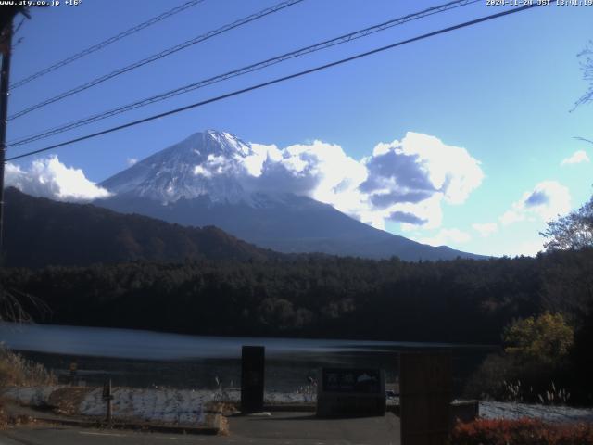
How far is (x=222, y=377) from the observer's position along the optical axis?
3628 centimetres

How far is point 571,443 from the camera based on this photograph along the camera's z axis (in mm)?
8219

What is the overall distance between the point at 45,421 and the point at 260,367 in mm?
4898

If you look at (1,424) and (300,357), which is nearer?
(1,424)

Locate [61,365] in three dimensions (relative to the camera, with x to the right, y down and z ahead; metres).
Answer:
(-13.41, 8.17, 43.09)

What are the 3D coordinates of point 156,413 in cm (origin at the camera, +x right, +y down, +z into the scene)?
(-296, 404, 1592)

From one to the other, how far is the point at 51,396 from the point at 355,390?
6.91 meters

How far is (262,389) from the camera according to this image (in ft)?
57.1

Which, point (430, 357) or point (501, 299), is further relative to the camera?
point (501, 299)

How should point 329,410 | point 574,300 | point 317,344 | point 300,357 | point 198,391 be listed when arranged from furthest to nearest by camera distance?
point 317,344 > point 300,357 > point 574,300 > point 198,391 > point 329,410

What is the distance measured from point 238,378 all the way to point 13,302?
57.1ft

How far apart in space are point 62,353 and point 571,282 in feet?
113

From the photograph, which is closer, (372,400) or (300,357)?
(372,400)

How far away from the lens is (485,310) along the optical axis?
7988 cm

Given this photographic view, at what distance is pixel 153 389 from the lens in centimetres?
2095

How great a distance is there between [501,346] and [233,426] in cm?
5685

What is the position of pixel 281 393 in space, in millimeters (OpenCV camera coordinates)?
(-443, 4951, 21859)

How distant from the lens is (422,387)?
401 inches

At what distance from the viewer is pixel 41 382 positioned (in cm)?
2123

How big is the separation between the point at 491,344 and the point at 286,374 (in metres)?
43.9

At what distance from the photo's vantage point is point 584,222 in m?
43.7

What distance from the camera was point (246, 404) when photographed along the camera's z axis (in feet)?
56.5

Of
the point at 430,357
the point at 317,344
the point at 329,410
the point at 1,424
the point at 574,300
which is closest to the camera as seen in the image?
the point at 430,357
